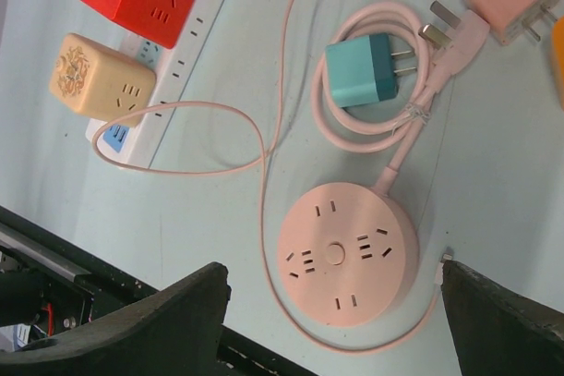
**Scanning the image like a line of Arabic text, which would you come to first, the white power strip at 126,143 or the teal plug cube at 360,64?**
the teal plug cube

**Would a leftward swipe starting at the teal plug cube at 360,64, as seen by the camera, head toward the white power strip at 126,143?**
yes

